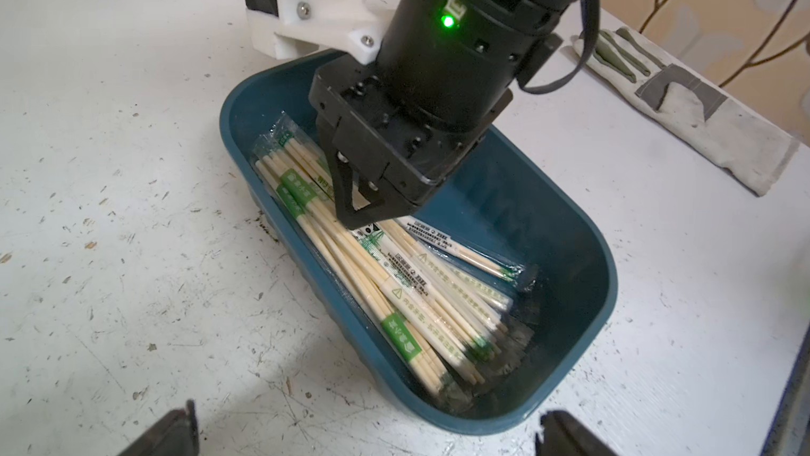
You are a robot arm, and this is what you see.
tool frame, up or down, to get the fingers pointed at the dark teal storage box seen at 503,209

down

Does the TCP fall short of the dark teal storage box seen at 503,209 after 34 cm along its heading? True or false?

false

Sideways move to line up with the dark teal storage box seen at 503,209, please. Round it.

right: 10 cm

